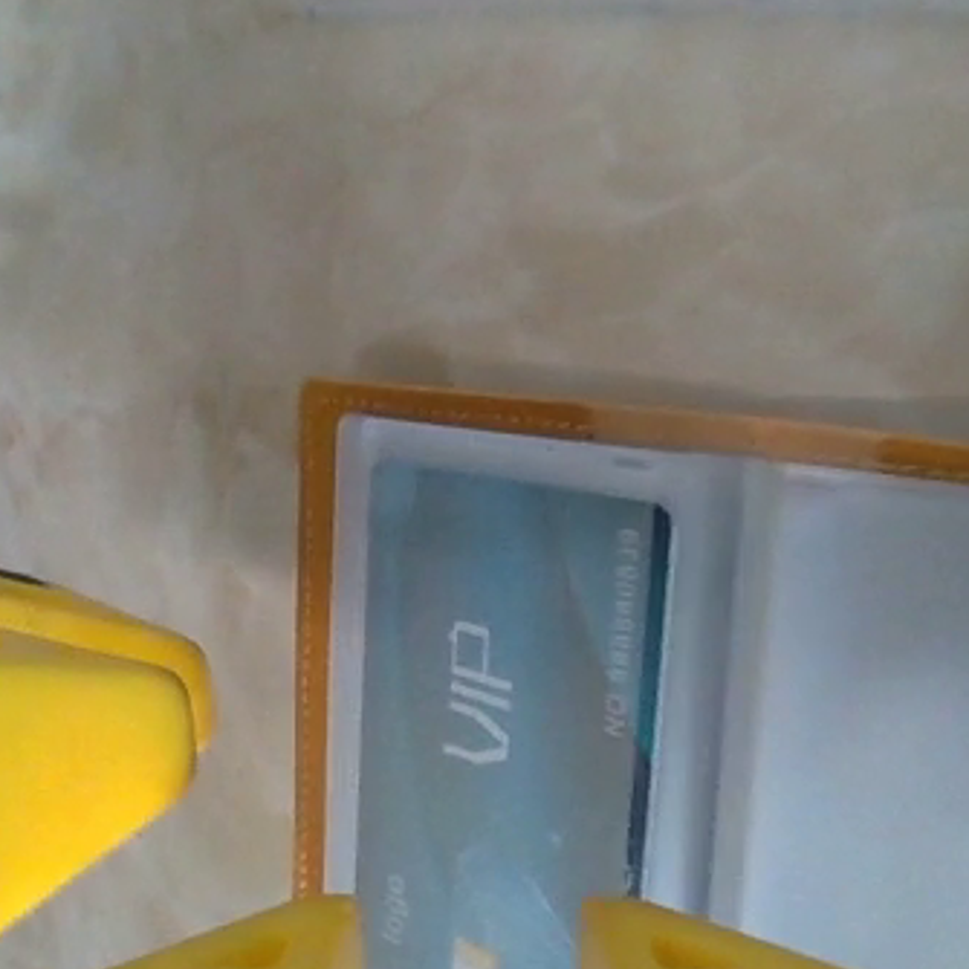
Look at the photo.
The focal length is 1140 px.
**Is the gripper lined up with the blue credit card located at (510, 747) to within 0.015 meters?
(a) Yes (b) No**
b

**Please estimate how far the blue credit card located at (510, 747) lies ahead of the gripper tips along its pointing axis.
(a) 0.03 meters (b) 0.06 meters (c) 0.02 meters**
b

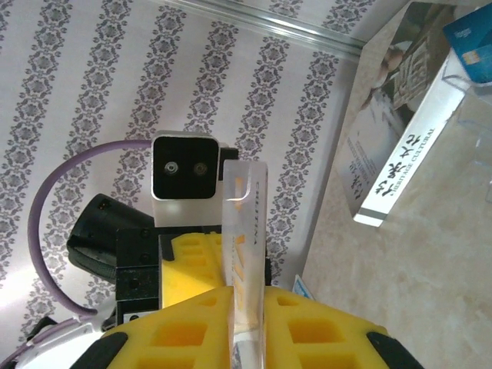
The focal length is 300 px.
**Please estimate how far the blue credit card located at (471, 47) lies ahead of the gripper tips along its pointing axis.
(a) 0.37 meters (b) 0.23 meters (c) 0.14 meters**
c

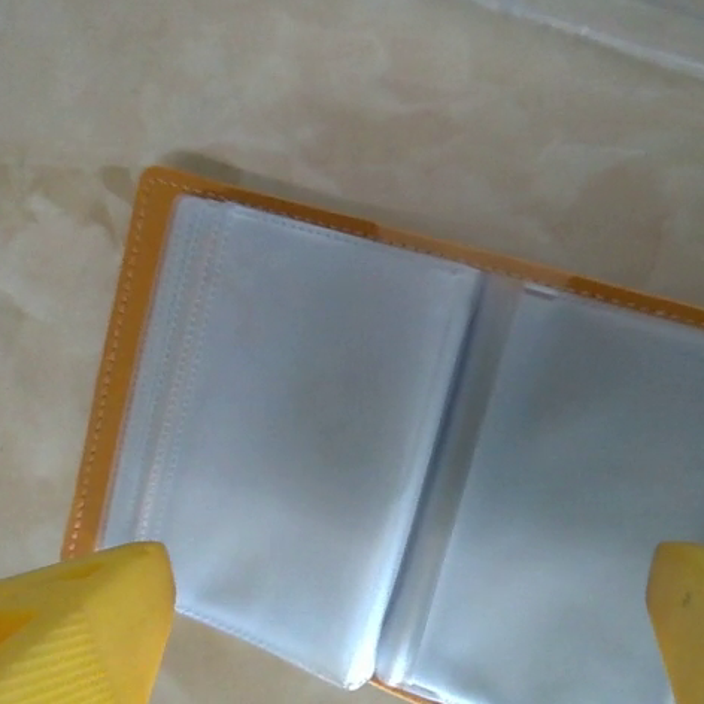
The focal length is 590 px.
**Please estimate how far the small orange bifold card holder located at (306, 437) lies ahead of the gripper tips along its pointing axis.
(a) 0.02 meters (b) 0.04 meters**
b

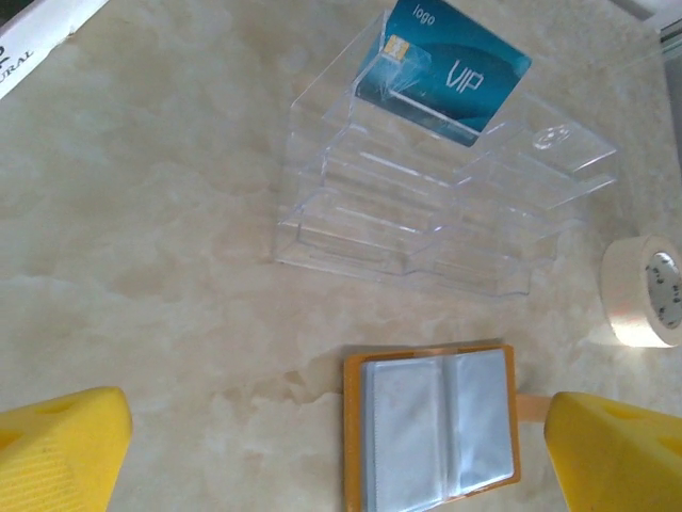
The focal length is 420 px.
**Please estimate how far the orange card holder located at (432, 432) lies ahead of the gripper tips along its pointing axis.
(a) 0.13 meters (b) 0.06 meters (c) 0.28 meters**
a

